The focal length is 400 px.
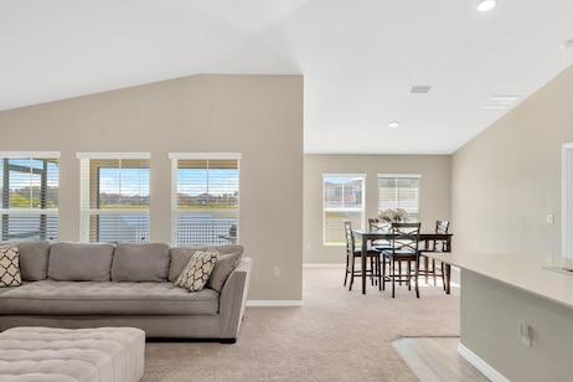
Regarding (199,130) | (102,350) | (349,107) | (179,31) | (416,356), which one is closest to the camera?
(102,350)

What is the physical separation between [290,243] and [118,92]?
9.46 ft

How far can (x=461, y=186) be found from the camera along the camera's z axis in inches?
301

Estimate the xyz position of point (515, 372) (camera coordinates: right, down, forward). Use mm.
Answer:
(1450, 1155, 2496)

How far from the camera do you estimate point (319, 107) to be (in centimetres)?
594

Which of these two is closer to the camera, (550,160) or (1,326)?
(1,326)

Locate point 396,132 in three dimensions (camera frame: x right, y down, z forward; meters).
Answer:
(1.88, -1.00, 6.87)

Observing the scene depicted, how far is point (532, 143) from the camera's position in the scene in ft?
18.1

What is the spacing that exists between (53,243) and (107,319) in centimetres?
127

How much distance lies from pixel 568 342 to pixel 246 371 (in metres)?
2.00

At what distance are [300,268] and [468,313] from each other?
213 cm

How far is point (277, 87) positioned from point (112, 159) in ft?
7.49

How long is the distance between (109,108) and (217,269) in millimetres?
2757

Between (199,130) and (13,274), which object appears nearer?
(13,274)

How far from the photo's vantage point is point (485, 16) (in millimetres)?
3809

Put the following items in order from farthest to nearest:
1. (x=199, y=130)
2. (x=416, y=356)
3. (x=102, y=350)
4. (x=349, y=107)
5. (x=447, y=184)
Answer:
1. (x=447, y=184)
2. (x=349, y=107)
3. (x=199, y=130)
4. (x=416, y=356)
5. (x=102, y=350)

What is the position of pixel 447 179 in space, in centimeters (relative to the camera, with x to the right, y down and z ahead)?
(327, -23, 814)

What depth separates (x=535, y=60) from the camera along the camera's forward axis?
4.66 m

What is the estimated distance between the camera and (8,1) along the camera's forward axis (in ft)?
9.84

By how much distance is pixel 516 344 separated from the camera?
2507mm

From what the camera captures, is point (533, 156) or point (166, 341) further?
point (533, 156)

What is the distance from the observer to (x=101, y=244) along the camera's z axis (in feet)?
13.5

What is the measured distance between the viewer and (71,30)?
352 cm
